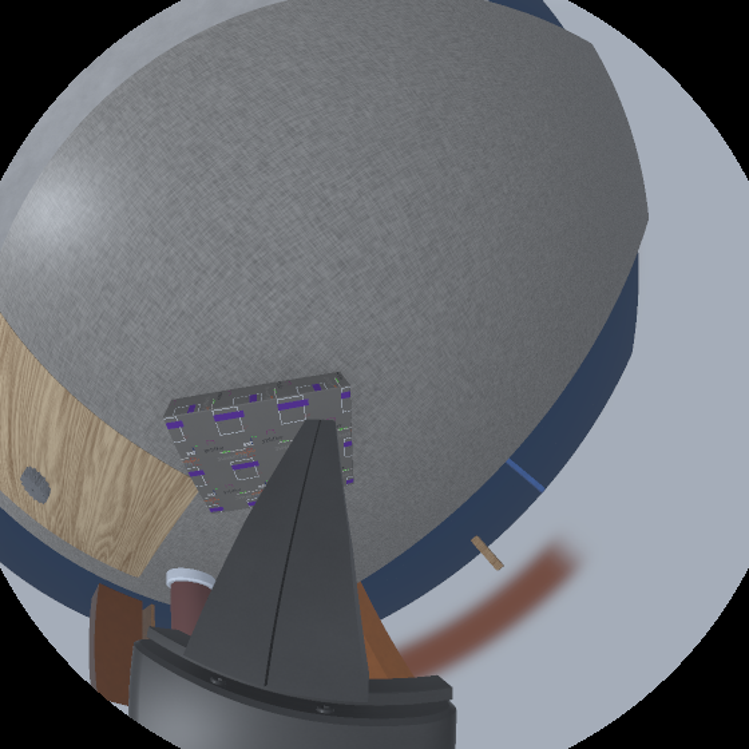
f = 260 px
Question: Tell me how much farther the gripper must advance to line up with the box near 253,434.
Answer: ~2.8 centimeters

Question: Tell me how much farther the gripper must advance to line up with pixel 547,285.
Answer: ~25.1 centimeters

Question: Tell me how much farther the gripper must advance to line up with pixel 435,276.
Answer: ~15.8 centimeters

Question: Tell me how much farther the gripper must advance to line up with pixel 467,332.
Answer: ~16.5 centimeters

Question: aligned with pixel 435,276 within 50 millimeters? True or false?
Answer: false

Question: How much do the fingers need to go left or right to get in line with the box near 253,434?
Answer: left: 7.0 centimeters

